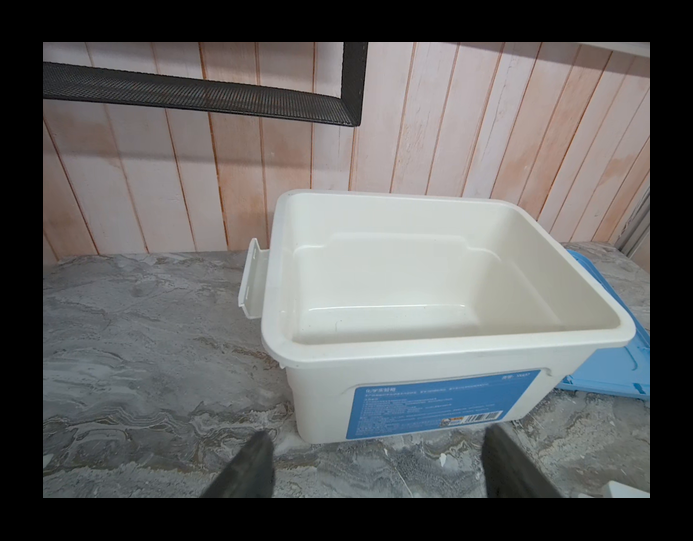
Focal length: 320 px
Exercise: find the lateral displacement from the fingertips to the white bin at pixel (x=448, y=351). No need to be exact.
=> 55 mm right
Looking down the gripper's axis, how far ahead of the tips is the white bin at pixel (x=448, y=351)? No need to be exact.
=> Roughly 120 mm
